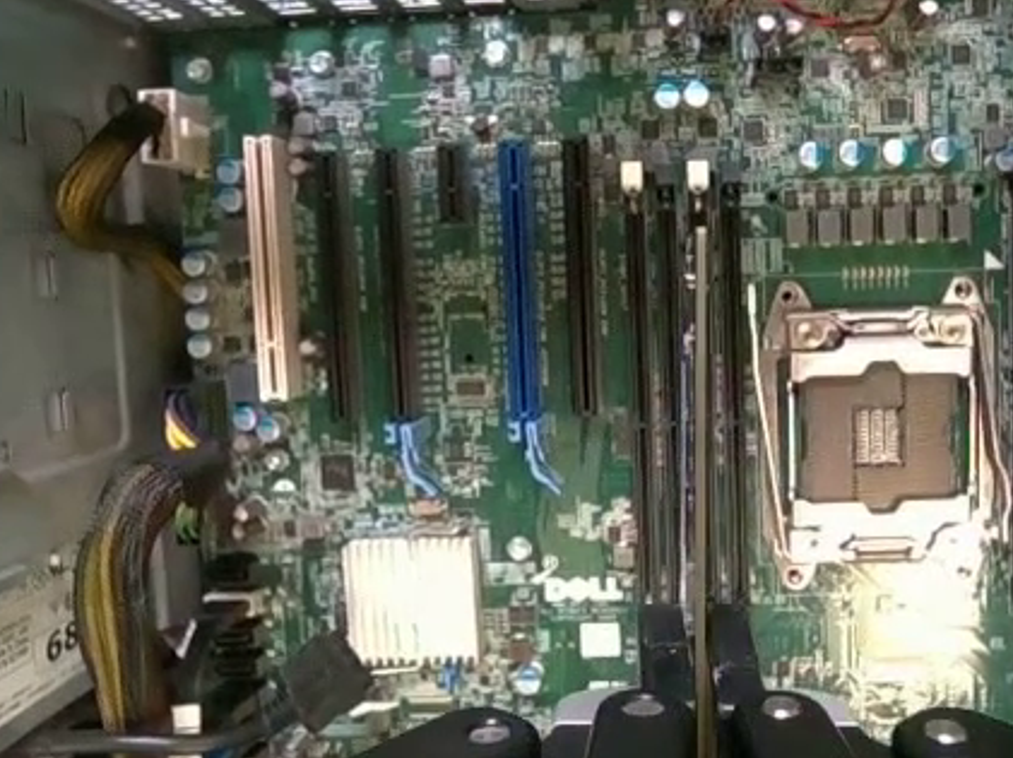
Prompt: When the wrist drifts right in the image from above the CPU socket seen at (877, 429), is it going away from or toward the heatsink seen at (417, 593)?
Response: Away from

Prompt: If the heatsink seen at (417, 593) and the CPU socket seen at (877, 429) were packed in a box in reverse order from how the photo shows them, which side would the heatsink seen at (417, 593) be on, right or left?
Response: Right

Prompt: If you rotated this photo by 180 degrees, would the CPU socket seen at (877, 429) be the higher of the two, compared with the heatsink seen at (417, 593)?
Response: No

